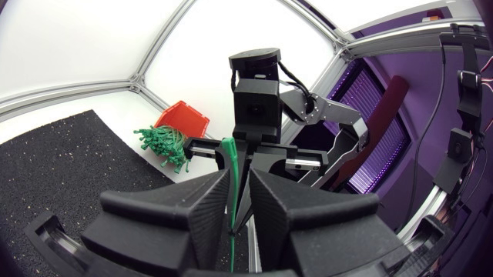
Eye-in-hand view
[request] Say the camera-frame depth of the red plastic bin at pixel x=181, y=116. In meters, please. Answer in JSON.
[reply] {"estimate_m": 0.648}
